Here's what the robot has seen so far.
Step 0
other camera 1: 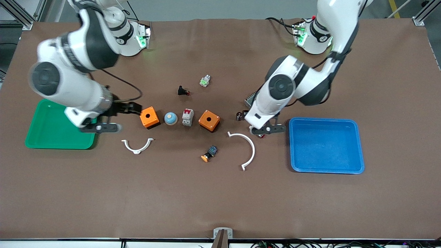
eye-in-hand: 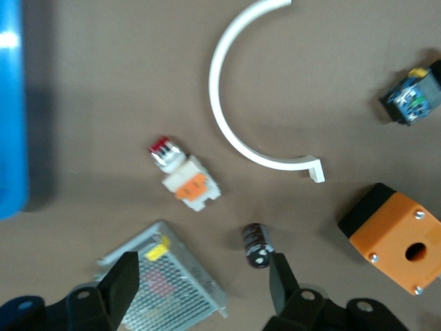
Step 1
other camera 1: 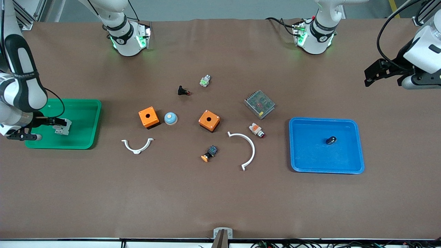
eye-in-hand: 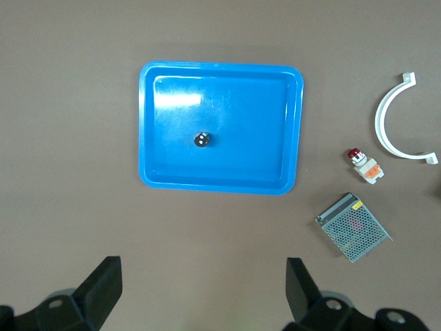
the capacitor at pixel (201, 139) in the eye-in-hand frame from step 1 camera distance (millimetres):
566
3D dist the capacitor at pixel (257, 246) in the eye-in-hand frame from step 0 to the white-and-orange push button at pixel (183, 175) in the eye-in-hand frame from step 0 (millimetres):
102
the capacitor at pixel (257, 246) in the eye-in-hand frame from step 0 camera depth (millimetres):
281
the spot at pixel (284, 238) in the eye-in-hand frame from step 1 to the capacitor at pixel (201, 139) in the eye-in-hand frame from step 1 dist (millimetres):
296
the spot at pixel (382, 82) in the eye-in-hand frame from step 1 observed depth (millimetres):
579
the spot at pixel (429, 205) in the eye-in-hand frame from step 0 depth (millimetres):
323
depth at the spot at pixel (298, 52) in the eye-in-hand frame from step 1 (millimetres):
577
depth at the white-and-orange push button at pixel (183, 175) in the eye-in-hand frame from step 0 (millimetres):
273
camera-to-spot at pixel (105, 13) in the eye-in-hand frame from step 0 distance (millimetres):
259
